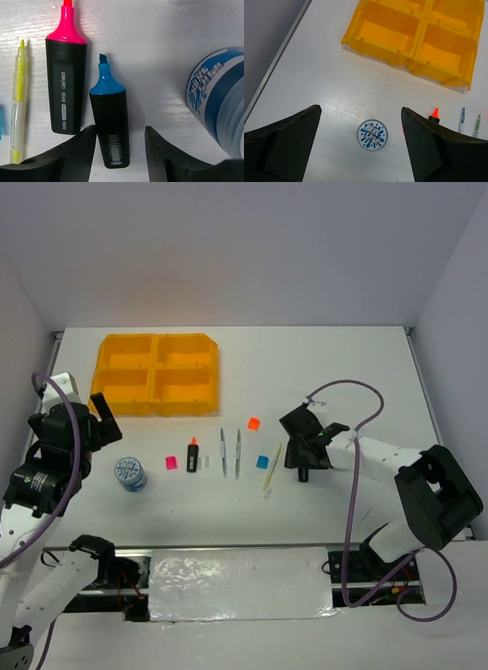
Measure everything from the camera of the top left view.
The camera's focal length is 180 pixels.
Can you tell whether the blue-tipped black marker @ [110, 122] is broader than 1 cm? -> Yes
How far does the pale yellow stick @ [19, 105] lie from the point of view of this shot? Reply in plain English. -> Looking through the camera, the pale yellow stick @ [19, 105] is about 14.1 cm away.
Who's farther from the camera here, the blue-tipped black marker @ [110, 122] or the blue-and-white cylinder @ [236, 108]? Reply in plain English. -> Comparing the blue-and-white cylinder @ [236, 108] and the blue-tipped black marker @ [110, 122], the more distant object is the blue-tipped black marker.
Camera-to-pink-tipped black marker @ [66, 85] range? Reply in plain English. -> The camera is separated from the pink-tipped black marker @ [66, 85] by 12.7 cm.
